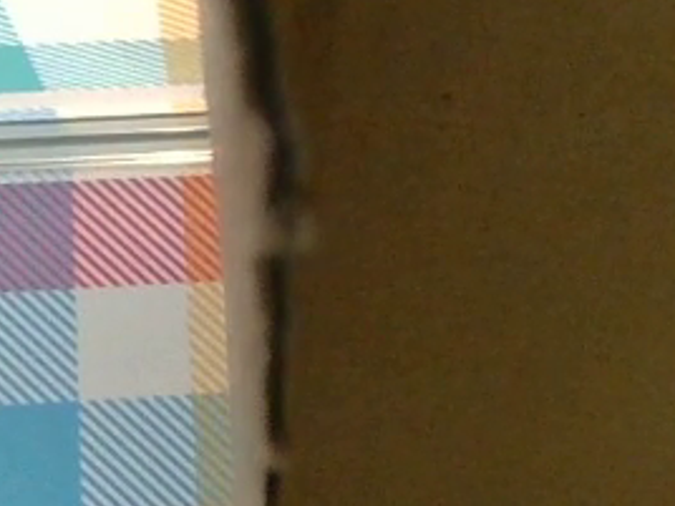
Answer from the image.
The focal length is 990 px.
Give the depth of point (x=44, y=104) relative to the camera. 717 mm
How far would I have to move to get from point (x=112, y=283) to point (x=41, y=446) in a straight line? 136 mm
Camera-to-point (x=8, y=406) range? 744 mm
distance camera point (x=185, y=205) 786 mm
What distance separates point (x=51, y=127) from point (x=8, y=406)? 219 mm
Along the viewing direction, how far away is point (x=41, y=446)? 742 mm
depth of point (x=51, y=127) 756 mm
